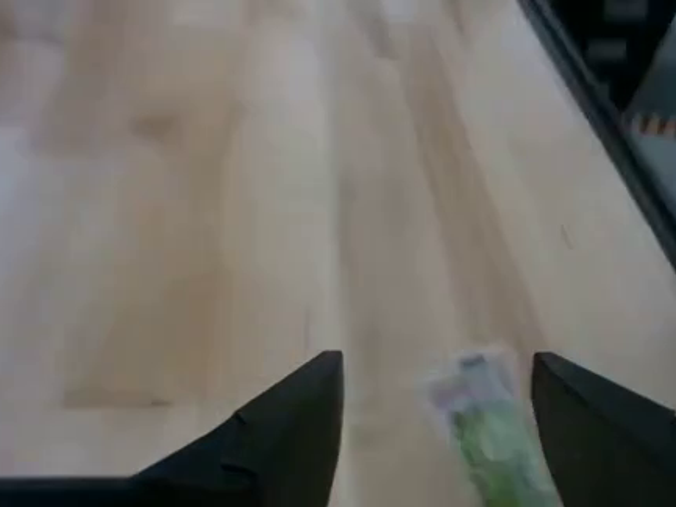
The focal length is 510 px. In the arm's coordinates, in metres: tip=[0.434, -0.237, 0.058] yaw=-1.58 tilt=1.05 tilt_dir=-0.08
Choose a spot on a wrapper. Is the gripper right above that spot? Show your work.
Wrapper: at (490, 445)
Going straight down, the gripper lands at: (403, 468)
Error right in the image ≈ 0.028 m
Error up in the image ≈ 0.007 m
Image right, in the arm's axes = (cos(yaw), sin(yaw)) = (cos(-1.58), sin(-1.58)) = (-0.009, -1.000)
Image up, in the arm's axes = (-sin(yaw), cos(yaw)) = (1.000, -0.009)
Move = error right * image right + error up * image up = 0.028 * (-0.009, -1.000) + 0.007 * (1.000, -0.009) = (0.007, -0.028) m
New position = tip + move = (0.434, -0.237) + (0.007, -0.028) = (0.441, -0.265) m
Distance to move = sqrt(0.007^2 + (-0.028)^2) = 0.029 m
Lined up (within 0.02 m)? 0.029 >= 0.02, so no
